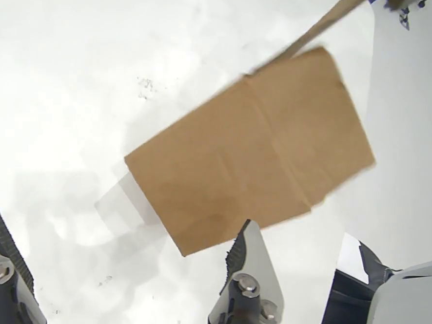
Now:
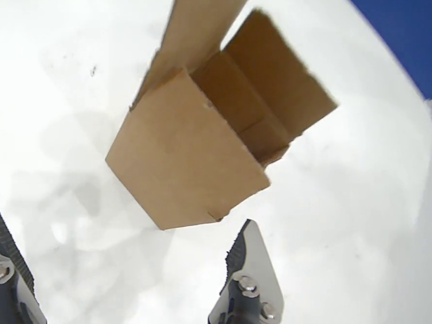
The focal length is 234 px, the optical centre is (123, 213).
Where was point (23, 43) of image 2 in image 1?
out of view
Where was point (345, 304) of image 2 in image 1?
hidden
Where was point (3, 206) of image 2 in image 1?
out of view
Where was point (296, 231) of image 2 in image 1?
hidden
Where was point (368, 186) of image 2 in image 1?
hidden
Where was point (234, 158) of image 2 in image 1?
moved
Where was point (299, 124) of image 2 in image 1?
moved
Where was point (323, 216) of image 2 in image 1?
hidden
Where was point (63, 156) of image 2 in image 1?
out of view
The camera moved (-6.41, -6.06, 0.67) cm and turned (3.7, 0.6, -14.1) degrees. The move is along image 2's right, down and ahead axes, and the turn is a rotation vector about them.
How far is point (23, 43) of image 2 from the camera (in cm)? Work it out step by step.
Match in image 1: out of view, so can't triangulate
Estimated depth ≈ 19.7 cm
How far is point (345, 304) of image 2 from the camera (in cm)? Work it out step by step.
Match in image 1: hidden, so can't triangulate
Estimated depth ≈ 24.9 cm
